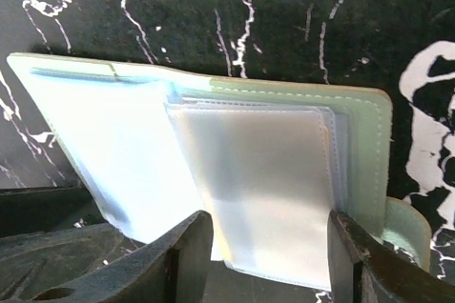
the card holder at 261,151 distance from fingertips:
25 mm
